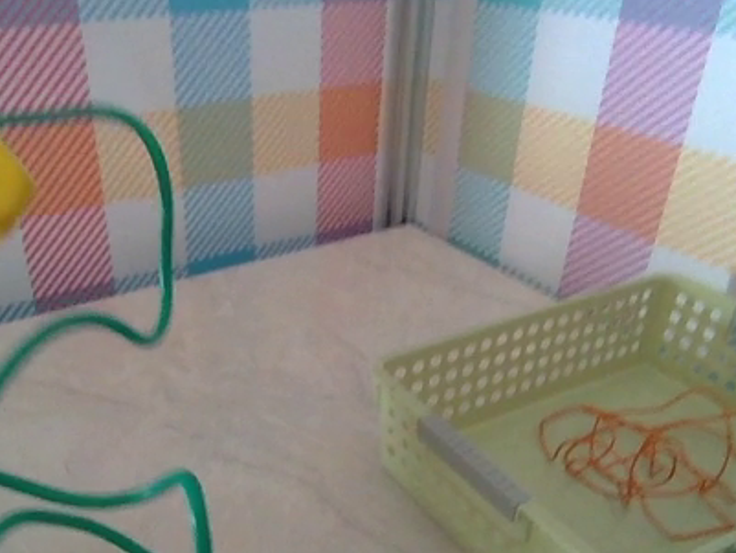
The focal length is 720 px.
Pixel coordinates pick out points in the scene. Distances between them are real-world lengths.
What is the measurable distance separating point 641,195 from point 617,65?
0.380ft

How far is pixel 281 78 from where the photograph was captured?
2.605 feet

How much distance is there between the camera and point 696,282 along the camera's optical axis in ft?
1.936

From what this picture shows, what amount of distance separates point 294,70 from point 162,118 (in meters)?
0.159

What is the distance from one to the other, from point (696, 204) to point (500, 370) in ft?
0.801

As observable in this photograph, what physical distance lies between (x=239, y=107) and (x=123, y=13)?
0.507 ft

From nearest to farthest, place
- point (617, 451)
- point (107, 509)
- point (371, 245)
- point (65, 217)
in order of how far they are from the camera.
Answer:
point (107, 509)
point (617, 451)
point (65, 217)
point (371, 245)

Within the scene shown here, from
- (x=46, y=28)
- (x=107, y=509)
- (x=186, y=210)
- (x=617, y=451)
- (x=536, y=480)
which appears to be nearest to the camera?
(x=107, y=509)

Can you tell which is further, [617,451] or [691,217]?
[691,217]

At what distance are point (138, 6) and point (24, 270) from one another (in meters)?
0.280

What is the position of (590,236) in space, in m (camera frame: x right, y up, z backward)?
(0.213, 0.038, -0.735)

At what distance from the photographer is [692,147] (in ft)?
2.089

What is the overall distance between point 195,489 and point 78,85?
413 mm

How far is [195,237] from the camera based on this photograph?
0.802 m

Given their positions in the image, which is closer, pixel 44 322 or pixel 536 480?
pixel 536 480

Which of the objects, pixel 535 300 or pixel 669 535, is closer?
pixel 669 535

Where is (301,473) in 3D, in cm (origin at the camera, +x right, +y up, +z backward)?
(-4.5, -13.4, -48.4)

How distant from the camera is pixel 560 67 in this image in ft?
2.382

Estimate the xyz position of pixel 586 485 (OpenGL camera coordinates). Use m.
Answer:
(0.144, -0.139, -0.489)

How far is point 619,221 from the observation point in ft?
2.315

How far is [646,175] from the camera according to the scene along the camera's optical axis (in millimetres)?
675

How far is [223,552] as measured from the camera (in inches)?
16.35

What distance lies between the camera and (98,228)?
728 mm
